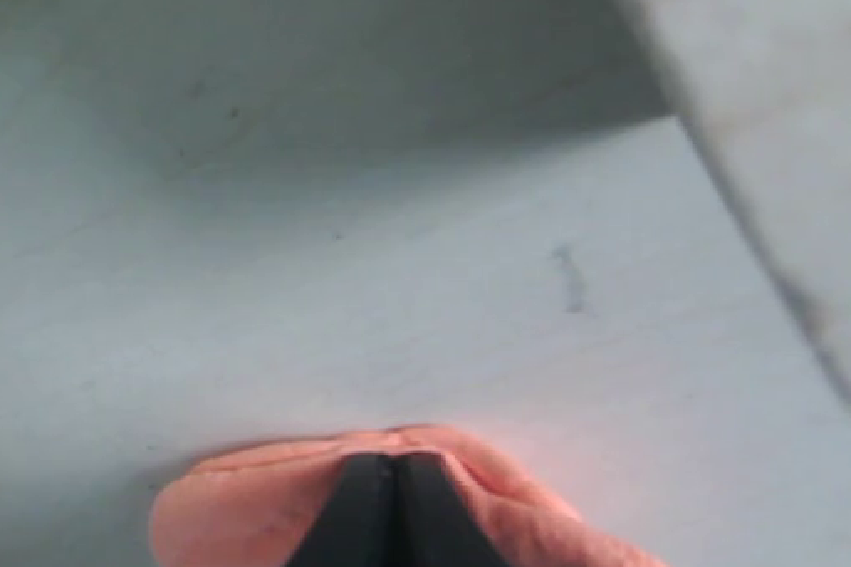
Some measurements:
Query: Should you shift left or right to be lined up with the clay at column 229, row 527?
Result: left
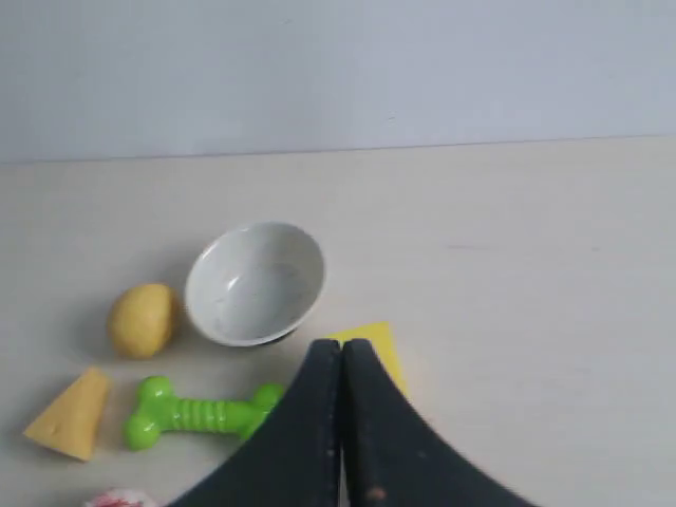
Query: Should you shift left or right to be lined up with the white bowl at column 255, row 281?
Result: left
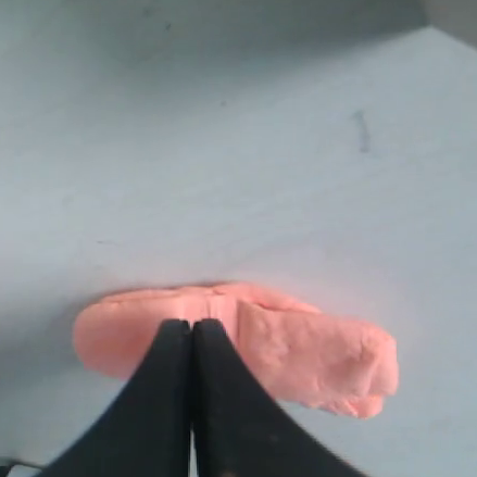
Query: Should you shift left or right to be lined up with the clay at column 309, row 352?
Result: right
